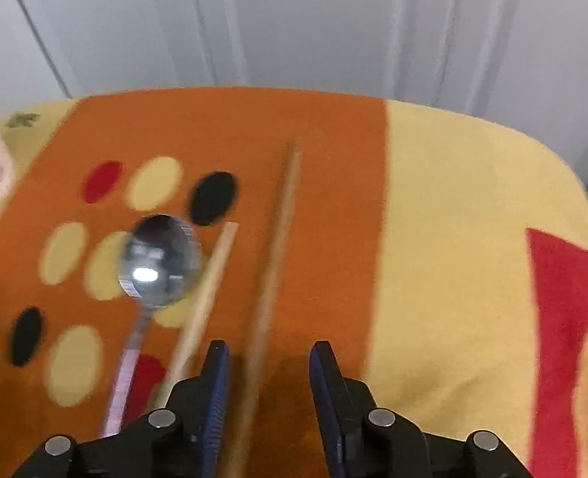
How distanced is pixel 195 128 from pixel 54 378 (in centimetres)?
17.2

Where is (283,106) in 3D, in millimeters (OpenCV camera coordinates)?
(-6, -88, 222)

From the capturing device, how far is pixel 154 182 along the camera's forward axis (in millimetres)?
191

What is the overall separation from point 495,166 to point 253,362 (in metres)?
0.180

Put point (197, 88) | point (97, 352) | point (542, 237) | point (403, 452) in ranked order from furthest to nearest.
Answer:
point (197, 88) → point (542, 237) → point (97, 352) → point (403, 452)

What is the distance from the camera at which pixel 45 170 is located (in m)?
0.211

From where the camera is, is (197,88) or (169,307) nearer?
(169,307)

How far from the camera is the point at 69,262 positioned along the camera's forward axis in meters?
0.164

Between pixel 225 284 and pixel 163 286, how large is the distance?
0.028 metres

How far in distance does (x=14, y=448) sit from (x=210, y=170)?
0.189 metres

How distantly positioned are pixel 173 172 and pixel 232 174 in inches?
1.45

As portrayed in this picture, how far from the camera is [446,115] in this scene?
0.214 metres

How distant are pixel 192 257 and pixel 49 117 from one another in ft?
0.792

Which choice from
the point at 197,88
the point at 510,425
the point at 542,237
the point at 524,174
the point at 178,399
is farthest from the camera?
the point at 197,88

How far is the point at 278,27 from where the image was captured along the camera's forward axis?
0.540 m

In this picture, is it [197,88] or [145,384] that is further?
[197,88]

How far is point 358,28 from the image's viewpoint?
510mm

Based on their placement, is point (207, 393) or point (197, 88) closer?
point (207, 393)

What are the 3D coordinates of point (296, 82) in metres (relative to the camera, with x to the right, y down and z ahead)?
(0.010, -0.310, 0.640)

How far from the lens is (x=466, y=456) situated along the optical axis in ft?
0.206

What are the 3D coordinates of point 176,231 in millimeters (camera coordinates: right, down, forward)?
(-52, -4, 148)

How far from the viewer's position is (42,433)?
11.3 centimetres

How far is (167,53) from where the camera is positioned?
62.1 cm
